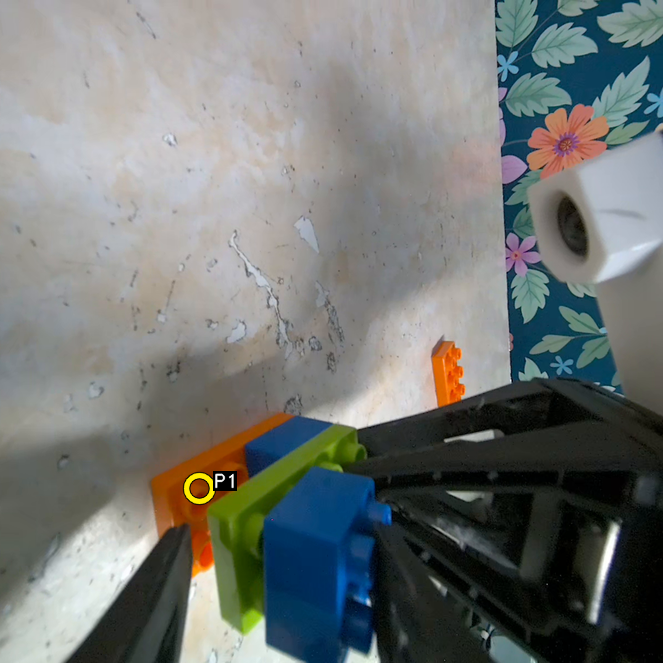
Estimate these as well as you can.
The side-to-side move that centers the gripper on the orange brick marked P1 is 2.6 cm to the left.
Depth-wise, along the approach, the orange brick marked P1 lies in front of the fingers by 2.0 cm.
